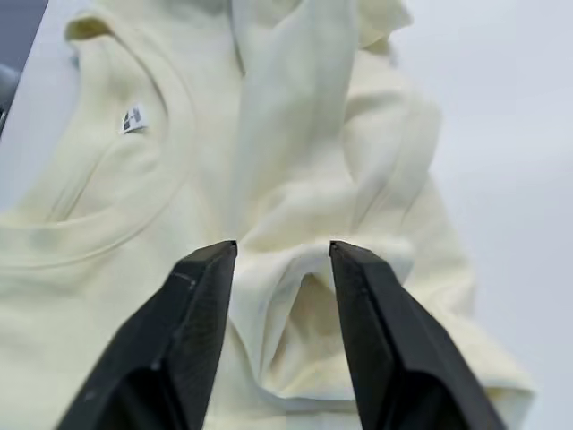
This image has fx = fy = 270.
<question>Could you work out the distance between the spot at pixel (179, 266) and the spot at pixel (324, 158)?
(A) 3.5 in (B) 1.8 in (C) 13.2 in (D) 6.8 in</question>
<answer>A</answer>
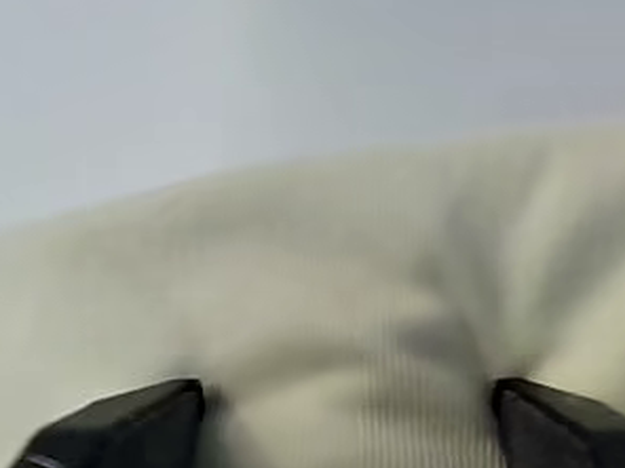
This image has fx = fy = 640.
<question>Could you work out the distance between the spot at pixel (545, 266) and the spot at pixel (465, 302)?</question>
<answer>0.6 in</answer>
